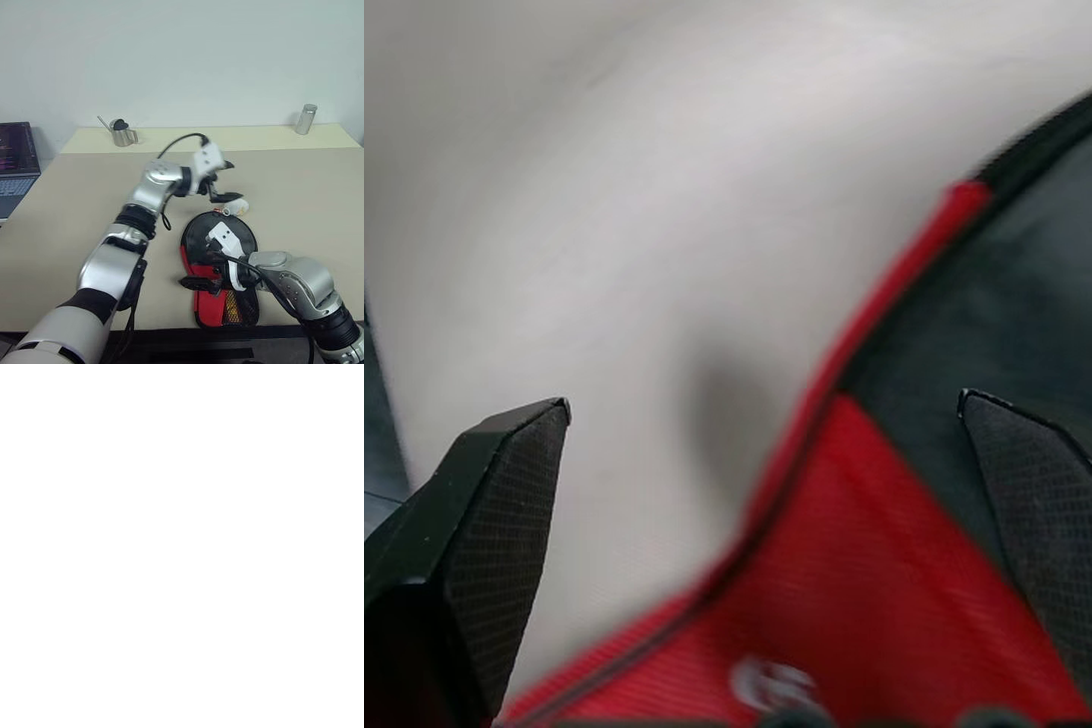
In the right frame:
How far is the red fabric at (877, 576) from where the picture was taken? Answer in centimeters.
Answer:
About 10.4 centimeters.
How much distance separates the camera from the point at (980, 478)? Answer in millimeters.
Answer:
About 107 millimeters.
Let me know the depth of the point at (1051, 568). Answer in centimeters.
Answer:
About 7.9 centimeters.
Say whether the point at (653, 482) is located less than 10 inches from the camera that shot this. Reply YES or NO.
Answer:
YES.
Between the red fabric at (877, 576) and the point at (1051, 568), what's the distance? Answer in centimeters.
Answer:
About 3.2 centimeters.
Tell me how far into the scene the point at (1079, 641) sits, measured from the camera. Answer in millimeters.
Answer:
About 74 millimeters.
